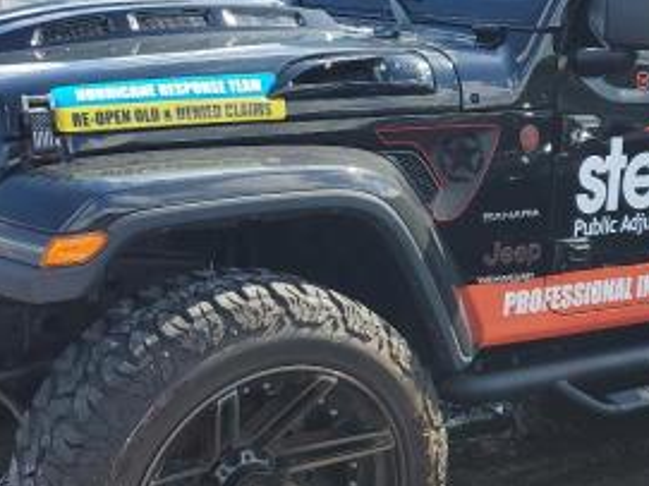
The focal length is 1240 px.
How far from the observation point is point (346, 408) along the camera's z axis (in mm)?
2968

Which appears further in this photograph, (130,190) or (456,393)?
(456,393)

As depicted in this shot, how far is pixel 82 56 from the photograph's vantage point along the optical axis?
9.96 feet

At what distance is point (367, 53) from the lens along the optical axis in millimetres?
3115

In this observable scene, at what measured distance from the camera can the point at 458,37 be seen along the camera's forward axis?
3425mm

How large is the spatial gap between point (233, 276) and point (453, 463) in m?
1.81

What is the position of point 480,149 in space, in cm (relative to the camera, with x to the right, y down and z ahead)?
(41, -24, 324)

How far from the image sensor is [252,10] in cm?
348

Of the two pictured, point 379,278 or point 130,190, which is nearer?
point 130,190

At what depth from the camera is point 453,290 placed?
3199 mm

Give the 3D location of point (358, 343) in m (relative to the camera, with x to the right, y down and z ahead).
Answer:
(0.08, 0.23, 2.88)

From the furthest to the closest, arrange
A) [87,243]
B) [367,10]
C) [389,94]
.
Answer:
[367,10] > [389,94] > [87,243]

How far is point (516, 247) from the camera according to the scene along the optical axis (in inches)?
132

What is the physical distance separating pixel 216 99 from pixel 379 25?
0.90 metres

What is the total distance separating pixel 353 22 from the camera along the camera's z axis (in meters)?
3.72

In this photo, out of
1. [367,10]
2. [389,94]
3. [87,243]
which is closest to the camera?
[87,243]

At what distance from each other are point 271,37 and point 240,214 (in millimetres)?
688

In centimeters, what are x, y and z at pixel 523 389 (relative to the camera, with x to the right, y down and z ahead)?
(56, 41, 346)

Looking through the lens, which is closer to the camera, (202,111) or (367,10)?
(202,111)

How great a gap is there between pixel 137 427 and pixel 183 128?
2.26ft

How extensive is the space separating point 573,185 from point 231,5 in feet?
3.50

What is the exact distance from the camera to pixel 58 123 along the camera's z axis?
9.05ft

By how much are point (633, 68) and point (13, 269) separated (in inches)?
71.8
